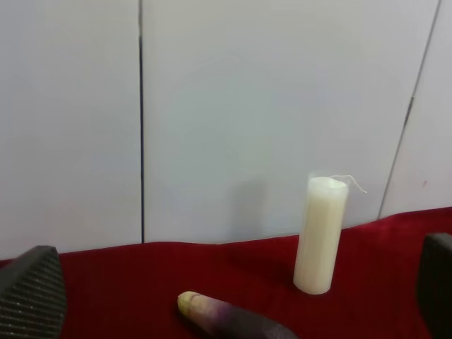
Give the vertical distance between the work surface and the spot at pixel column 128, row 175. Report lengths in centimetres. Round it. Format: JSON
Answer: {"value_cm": 11}
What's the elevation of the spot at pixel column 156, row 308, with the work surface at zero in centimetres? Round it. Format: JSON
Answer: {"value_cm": 0}
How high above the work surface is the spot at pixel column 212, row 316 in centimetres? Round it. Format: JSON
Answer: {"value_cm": 3}
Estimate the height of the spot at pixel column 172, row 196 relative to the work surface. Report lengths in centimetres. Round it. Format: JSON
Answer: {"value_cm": 7}
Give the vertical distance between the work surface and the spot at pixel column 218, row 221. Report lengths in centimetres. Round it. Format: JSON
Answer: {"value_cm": 2}
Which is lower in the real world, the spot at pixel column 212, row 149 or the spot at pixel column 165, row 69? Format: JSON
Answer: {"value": "spot at pixel column 212, row 149"}
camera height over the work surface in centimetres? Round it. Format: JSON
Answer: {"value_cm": 38}
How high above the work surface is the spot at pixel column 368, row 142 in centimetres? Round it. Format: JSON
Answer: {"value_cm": 14}
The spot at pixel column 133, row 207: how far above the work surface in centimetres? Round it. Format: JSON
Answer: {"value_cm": 6}
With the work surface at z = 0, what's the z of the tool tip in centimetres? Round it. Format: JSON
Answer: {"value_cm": 30}
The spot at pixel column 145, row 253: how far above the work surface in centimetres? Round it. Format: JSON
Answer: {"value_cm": 0}
